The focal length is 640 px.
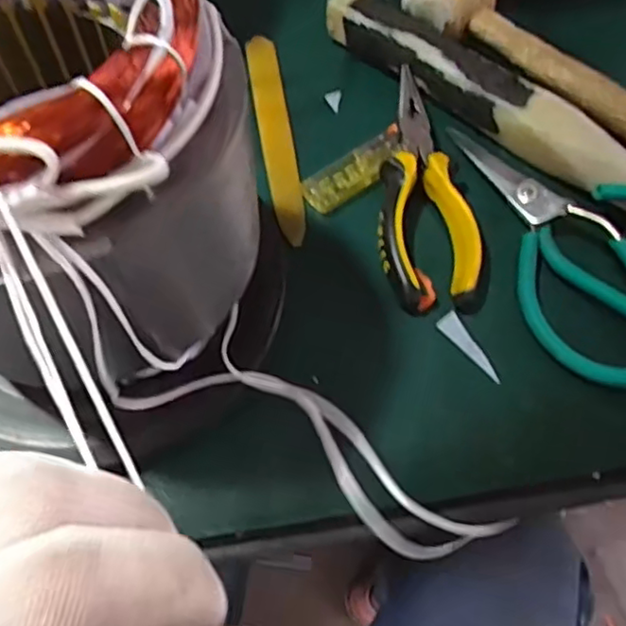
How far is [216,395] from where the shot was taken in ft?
1.004

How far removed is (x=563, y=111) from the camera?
36.6 centimetres

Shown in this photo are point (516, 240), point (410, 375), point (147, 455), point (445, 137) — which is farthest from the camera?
point (445, 137)

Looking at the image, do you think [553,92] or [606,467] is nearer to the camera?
[606,467]

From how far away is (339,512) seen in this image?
0.940 feet

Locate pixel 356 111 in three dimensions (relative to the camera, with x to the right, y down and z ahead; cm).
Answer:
(2.7, -12.9, 40.6)

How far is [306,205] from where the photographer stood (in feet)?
1.203

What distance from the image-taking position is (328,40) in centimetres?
43.3

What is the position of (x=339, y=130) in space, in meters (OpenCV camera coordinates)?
(0.017, -0.114, 0.399)

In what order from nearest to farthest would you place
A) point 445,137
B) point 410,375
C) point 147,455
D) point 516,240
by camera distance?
point 147,455
point 410,375
point 516,240
point 445,137

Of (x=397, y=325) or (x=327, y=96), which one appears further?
(x=327, y=96)

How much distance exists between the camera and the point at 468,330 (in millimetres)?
333

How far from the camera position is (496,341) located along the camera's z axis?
1.082 ft

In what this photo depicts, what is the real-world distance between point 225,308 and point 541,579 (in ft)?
1.118

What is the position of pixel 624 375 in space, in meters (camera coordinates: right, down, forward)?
(0.150, 0.030, 0.308)

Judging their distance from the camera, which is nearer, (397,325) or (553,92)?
(397,325)

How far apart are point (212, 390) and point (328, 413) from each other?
57 millimetres

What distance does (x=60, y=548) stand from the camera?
4.02 inches

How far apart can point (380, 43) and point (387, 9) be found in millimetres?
25

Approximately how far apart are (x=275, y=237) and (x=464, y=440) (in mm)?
146

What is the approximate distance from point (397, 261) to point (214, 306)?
109mm

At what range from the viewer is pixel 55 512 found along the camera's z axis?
0.116 meters

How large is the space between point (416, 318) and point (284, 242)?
0.083m
